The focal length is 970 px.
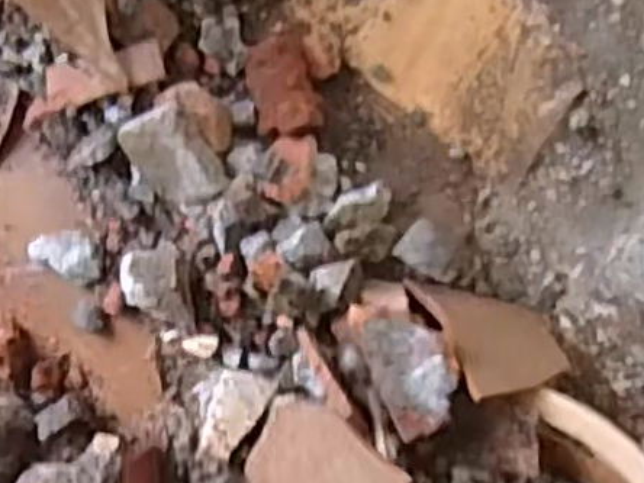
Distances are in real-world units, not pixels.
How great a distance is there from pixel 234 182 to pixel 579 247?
0.317 metres

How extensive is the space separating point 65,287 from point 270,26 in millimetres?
305

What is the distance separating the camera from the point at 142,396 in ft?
3.000

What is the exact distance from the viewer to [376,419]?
783 mm

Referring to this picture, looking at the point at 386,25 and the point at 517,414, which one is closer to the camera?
the point at 517,414

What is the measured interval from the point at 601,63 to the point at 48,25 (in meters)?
0.483

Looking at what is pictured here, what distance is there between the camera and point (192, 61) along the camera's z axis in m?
0.878

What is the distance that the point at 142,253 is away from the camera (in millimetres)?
882

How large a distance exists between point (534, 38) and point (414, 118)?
5.04 inches

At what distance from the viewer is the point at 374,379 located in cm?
77.3

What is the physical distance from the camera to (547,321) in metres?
0.887

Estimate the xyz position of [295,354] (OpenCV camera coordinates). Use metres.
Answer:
(-0.024, 0.103, 0.885)

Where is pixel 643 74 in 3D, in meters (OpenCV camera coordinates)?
(0.288, -0.150, 0.866)

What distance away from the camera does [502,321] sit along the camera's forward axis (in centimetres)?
85.3

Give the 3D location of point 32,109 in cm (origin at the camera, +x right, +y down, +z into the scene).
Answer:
(-25.8, -11.7, 88.7)

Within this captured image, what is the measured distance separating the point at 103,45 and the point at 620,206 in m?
0.474

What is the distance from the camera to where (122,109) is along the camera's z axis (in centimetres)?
85.0

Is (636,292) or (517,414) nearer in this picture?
(517,414)

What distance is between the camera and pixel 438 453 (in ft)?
2.621

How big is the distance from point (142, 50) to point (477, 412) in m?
0.424
